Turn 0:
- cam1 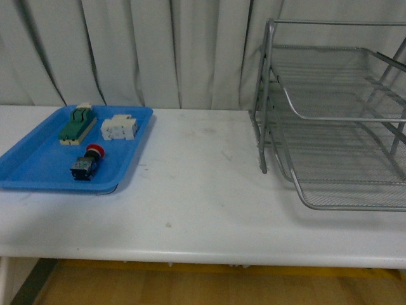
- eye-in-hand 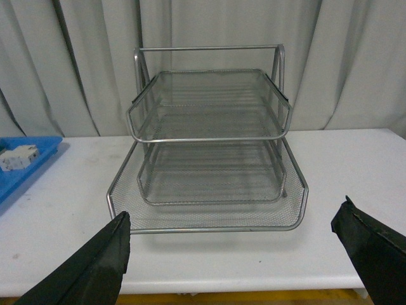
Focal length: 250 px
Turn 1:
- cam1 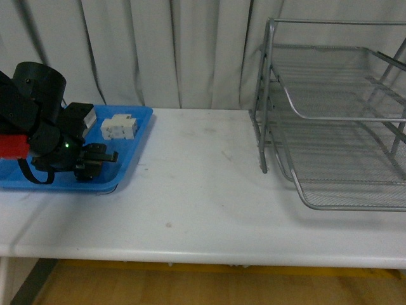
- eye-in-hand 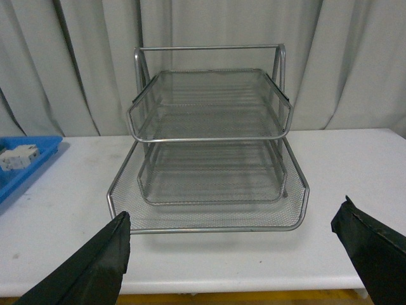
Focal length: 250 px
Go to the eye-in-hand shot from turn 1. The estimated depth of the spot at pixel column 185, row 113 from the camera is 27.8 inches.
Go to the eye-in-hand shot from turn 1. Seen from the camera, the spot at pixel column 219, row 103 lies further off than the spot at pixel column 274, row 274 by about 13.3 inches.
